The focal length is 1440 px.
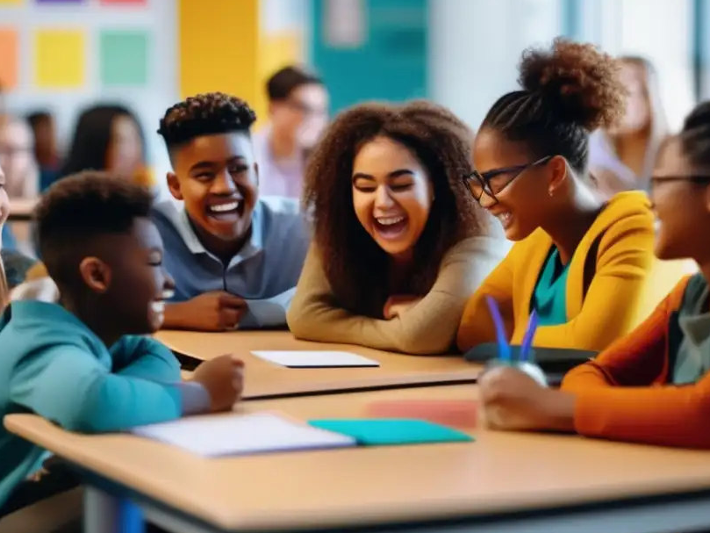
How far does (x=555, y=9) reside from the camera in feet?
29.8

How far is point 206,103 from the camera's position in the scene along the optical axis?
11.3ft

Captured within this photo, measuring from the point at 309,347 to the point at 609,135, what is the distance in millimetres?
3160

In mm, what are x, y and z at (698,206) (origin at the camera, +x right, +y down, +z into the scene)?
(482, -84, 2024)

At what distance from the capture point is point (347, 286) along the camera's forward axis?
3321 mm

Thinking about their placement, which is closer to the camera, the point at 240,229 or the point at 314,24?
the point at 240,229

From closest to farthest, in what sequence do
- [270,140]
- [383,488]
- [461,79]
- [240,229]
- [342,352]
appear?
[383,488] < [342,352] < [240,229] < [270,140] < [461,79]

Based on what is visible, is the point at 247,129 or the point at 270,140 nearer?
the point at 247,129

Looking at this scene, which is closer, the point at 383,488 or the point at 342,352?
the point at 383,488

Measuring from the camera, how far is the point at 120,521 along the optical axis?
2.00 meters

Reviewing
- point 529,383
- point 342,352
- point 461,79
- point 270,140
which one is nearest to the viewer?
point 529,383

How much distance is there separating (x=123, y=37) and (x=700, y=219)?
24.9 ft

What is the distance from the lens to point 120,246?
7.45 ft

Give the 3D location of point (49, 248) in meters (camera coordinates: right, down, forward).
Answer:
(-0.49, -0.03, 2.29)

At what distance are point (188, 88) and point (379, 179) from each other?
6.27 m

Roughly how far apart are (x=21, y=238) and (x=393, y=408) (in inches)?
159

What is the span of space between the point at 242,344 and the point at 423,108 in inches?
26.4

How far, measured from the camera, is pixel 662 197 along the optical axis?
2.06m

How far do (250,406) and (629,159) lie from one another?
4018mm

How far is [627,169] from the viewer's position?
19.5ft

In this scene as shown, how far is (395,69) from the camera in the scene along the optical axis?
10.0m

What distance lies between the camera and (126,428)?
6.82 ft

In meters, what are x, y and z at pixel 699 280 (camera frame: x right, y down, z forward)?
(0.51, 0.02, 2.15)
